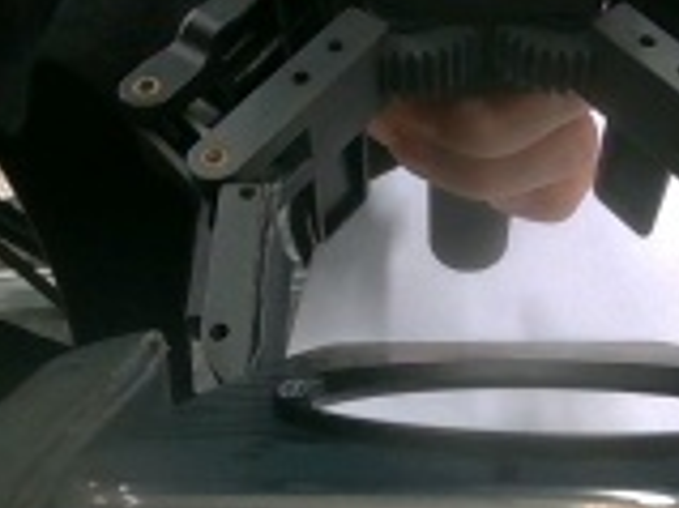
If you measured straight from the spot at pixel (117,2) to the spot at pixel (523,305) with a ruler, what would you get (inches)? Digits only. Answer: 8
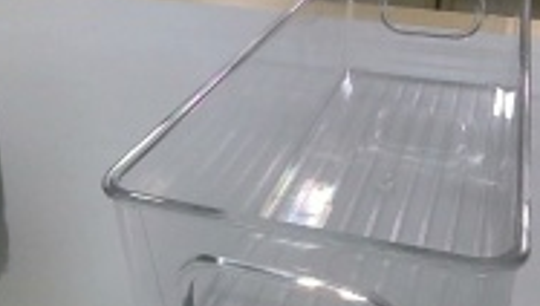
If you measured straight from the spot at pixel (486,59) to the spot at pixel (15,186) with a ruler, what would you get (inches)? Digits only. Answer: 10
